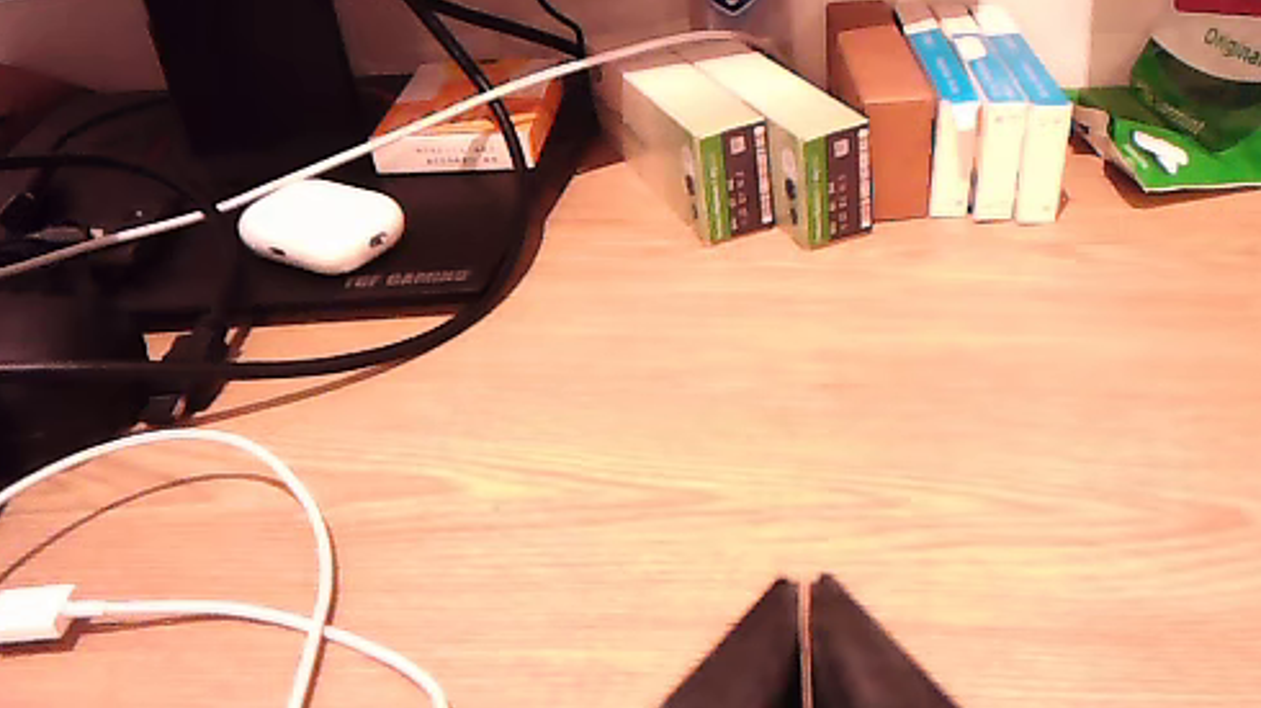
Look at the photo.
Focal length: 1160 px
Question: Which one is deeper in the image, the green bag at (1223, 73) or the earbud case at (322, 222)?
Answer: The green bag.

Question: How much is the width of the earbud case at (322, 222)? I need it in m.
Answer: Approx. 0.064m.

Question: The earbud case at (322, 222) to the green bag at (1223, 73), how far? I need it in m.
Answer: Approx. 0.399m.

